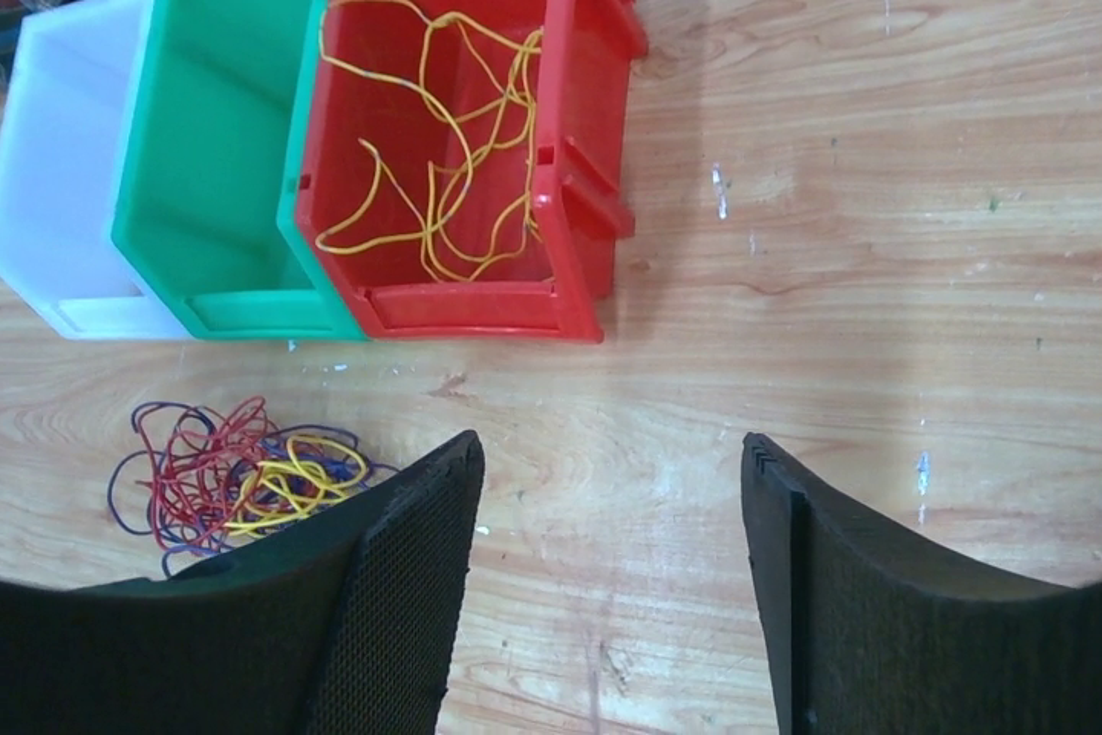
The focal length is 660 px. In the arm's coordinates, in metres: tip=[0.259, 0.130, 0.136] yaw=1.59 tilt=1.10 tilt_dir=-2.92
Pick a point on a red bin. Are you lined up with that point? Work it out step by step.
Red bin: at (530, 297)
Where the gripper would land, going straight down: (742, 469)
Gap right in the image ≈ -0.073 m
Gap up in the image ≈ 0.067 m
Image right, in the arm's axes = (cos(yaw), sin(yaw)) = (cos(1.59), sin(1.59)) = (-0.019, 1.000)
Image up, in the arm's axes = (-sin(yaw), cos(yaw)) = (-1.000, -0.019)
Move = gap right × image right + gap up × image up = -0.073 × (-0.019, 1.000) + 0.067 × (-1.000, -0.019) = (-0.066, -0.074) m
Goal = tip + move = (0.259, 0.130) + (-0.066, -0.074) = (0.193, 0.056) m
Length of the move = √((-0.066)² + (-0.074)²) = 0.099 m
Lined up (within 0.02 m)? 0.099 ≥ 0.02, so no
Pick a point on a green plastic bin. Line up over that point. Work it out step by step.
Green plastic bin: at (247, 297)
Where the gripper would land, going straight down: (742, 469)
Gap right in the image ≈ -0.233 m
Gap up in the image ≈ 0.085 m
Image right, in the arm's axes = (cos(yaw), sin(yaw)) = (cos(1.59), sin(1.59)) = (-0.019, 1.000)
Image up, in the arm's axes = (-sin(yaw), cos(yaw)) = (-1.000, -0.019)
Move = gap right × image right + gap up × image up = -0.233 × (-0.019, 1.000) + 0.085 × (-1.000, -0.019) = (-0.081, -0.235) m
Goal = tip + move = (0.259, 0.130) + (-0.081, -0.235) = (0.178, -0.105) m
Length of the move = √((-0.081)² + (-0.235)²) = 0.249 m
Lined up before moving (within 0.02 m)? 0.249 ≥ 0.02, so no
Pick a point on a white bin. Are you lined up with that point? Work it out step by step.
White bin: at (61, 267)
Where the gripper would land, going straight down: (742, 469)
Gap right in the image ≈ -0.394 m
Gap up in the image ≈ 0.123 m
Image right, in the arm's axes = (cos(yaw), sin(yaw)) = (cos(1.59), sin(1.59)) = (-0.019, 1.000)
Image up, in the arm's axes = (-sin(yaw), cos(yaw)) = (-1.000, -0.019)
Move = gap right × image right + gap up × image up = -0.394 × (-0.019, 1.000) + 0.123 × (-1.000, -0.019) = (-0.116, -0.396) m
Goal = tip + move = (0.259, 0.130) + (-0.116, -0.396) = (0.143, -0.266) m
Length of the move = √((-0.116)² + (-0.396)²) = 0.413 m
Lined up (within 0.02 m)? 0.413 ≥ 0.02, so no
